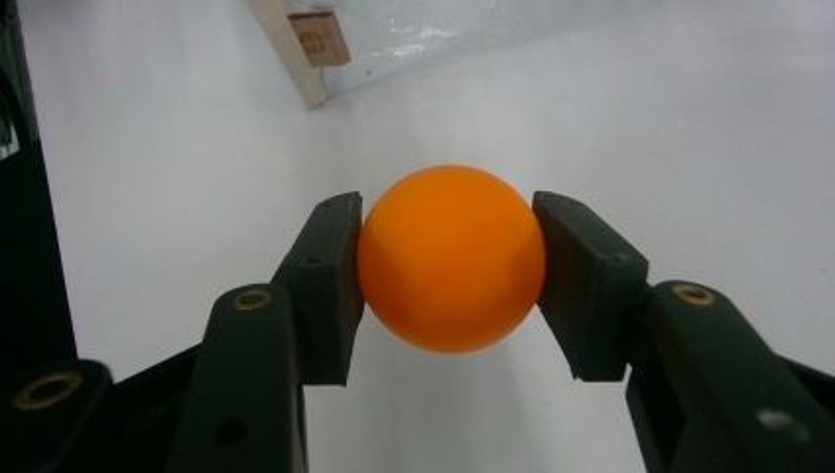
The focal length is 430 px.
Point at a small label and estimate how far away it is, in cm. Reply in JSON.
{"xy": [318, 40], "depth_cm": 16.8}
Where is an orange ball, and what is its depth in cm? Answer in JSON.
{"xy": [449, 259], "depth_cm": 8.7}
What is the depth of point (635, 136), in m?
0.187
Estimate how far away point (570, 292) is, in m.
0.085
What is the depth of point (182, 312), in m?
0.219
